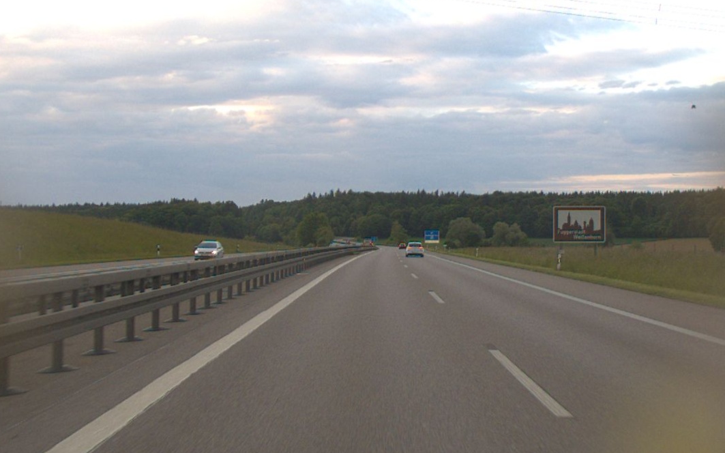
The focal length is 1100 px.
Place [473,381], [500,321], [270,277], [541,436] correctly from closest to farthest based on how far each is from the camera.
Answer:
[541,436] → [473,381] → [500,321] → [270,277]

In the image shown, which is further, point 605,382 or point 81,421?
point 605,382

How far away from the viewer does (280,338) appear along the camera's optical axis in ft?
55.9

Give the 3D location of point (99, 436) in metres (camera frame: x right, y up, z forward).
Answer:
(-2.02, -1.54, 8.52)

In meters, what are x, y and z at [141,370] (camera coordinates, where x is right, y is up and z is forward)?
(-2.62, -1.62, 13.15)

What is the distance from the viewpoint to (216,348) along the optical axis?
1550 centimetres

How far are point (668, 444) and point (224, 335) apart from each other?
402 inches

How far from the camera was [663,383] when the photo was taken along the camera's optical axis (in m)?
12.1

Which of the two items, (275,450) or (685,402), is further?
(685,402)

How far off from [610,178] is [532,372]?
51.7 metres

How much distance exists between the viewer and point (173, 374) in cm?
1242

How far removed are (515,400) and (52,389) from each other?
4.85 meters

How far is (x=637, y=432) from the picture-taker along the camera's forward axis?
883 centimetres

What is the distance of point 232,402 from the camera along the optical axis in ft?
34.0

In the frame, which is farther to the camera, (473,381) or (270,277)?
(270,277)

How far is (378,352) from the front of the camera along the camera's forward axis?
1525 centimetres

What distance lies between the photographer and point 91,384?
39.4 feet

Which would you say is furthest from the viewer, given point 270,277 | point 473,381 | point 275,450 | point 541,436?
point 270,277

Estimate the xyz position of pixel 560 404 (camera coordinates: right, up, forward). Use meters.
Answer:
(1.89, -1.62, 10.37)

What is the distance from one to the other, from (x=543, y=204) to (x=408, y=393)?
5370 cm

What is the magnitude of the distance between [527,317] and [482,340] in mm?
5727

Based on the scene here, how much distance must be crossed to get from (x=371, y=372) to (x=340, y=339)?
442cm

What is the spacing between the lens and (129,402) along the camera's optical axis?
33.8ft
